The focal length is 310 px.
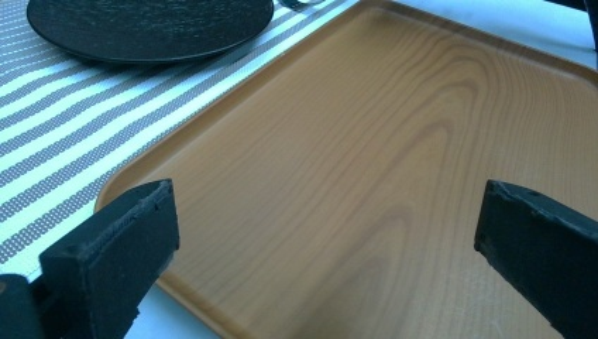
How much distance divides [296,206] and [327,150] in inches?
2.00

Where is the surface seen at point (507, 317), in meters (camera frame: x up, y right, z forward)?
(-0.072, 0.102, 0.149)

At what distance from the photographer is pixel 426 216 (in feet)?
0.598

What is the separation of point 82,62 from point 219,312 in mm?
237

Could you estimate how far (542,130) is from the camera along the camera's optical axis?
24.6 centimetres

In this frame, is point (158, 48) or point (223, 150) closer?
point (223, 150)

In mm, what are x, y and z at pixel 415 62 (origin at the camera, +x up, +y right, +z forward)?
(103, 112, 293)

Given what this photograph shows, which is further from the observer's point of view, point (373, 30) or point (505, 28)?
point (505, 28)

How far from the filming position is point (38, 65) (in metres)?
0.242

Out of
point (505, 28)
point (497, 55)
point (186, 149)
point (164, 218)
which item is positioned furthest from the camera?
point (505, 28)

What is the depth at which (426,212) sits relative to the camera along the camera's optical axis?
0.184 metres

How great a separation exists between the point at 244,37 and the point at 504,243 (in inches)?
9.75

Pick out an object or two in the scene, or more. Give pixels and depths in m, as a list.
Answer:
- tray [395,175]: 0.200 m

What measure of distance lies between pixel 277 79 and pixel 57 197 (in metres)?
0.170

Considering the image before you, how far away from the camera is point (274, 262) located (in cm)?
15.6

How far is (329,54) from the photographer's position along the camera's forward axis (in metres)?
0.288

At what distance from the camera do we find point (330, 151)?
20.8 cm

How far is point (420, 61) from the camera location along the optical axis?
0.974 feet
